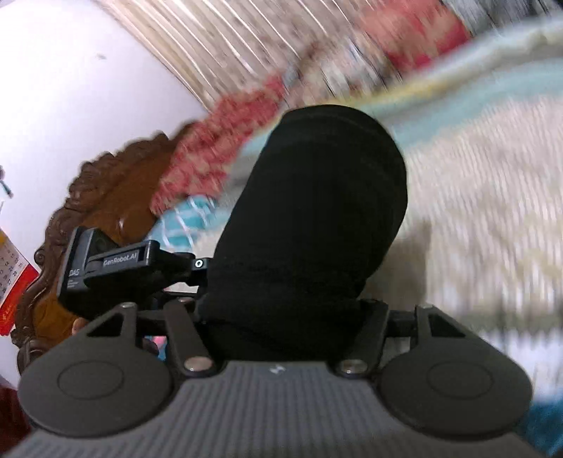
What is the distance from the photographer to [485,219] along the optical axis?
6.64 inches

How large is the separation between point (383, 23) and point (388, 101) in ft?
0.798

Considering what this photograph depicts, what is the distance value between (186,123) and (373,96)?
1.257 metres

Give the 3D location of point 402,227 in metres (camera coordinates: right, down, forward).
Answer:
(0.137, 0.002, 0.258)

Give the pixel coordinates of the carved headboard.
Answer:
[106,197]

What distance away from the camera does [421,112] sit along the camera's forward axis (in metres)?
0.385

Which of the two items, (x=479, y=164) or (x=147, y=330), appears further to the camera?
(x=479, y=164)

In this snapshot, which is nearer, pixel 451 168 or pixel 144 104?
pixel 451 168

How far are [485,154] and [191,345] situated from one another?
30.6 centimetres

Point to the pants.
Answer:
(316, 211)

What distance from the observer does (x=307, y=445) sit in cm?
3.3

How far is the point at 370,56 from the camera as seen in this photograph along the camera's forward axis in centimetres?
53.4

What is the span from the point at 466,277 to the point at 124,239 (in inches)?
49.88

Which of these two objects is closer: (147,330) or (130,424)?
(130,424)

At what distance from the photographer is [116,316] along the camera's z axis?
0.075 metres

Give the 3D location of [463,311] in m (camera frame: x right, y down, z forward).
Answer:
(0.133, 0.061, 0.142)

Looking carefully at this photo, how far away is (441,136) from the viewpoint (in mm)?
298

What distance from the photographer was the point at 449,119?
300mm

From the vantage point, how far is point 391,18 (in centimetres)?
46.5
